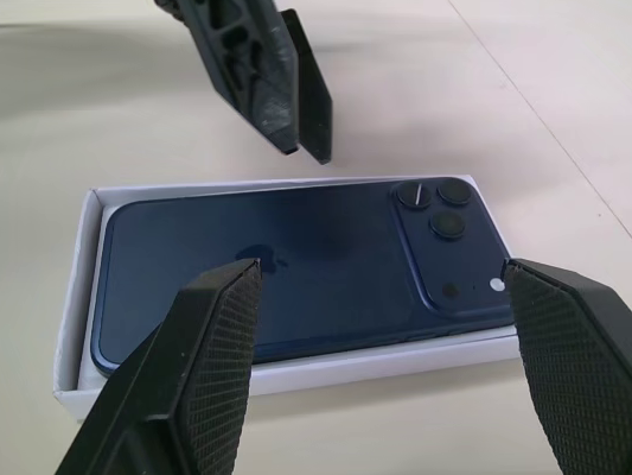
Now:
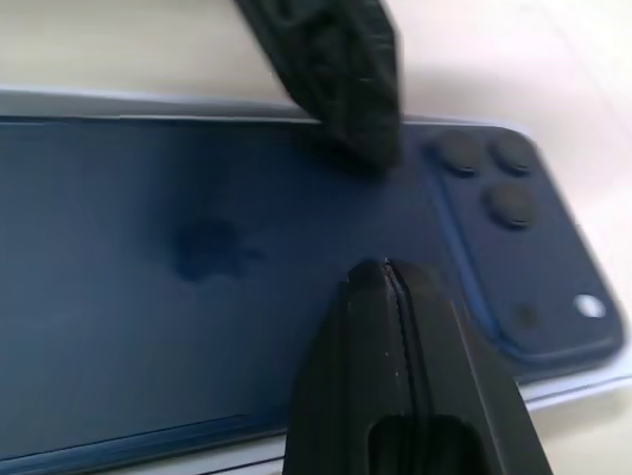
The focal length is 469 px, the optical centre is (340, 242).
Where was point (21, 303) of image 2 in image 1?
[130, 301]
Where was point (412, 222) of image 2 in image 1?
[353, 249]
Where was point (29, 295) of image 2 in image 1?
[133, 298]
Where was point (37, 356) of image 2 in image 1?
[137, 326]
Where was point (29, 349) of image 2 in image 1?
[133, 323]
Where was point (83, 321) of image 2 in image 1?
[159, 309]
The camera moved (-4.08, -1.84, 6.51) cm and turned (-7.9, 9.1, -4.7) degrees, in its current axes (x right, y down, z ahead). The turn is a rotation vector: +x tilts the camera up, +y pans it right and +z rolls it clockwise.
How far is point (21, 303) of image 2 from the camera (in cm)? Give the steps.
Match in image 1: (130, 301)
Lens distortion: small
Corrected for the turn = (130, 301) rotated by (7.9, -9.1, 4.7) degrees = (32, 216)
Parallax in y = 216 - 303 = -87 px
Pixels from centre = 216 - 242 = -26 px
Depth = (focal length · move down - pixels from centre · move ahead) / parallax = (469 · (-1.84) - (-26) · 6.51) / (-87) = (-862.96 - (-169.26)) / (-87) = -693.7 / (-87) = 8.0 cm
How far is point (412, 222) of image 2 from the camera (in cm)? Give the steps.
Match in image 1: (353, 249)
Lens distortion: small
Corrected for the turn = (353, 249) rotated by (7.9, -9.1, 4.7) degrees = (280, 182)
Parallax in x = 280 - 412 = -132 px
Pixels from centre = 280 - 340 = -60 px
Depth = (focal length · move right - pixels from centre · move ahead) / parallax = (469 · (-4.08) - (-60) · 6.51) / (-132) = (-1913.52 - (-390.6)) / (-132) = -1522.92 / (-132) = 11.5 cm
